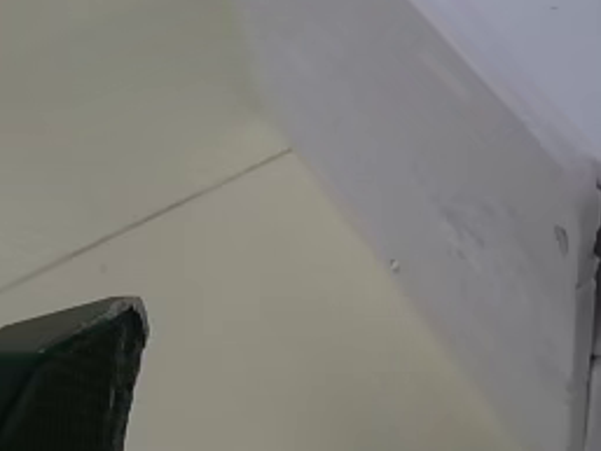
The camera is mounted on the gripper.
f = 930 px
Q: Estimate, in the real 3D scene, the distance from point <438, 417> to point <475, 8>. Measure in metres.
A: Close to 0.124 metres.
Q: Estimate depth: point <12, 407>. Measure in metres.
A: Maybe 0.070 metres.
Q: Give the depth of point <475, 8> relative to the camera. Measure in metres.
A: Around 0.193 metres.
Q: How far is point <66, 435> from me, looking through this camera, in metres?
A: Roughly 0.080 metres from the viewpoint.
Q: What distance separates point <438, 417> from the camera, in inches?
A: 10.4 inches.
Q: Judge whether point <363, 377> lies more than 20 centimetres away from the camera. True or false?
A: true
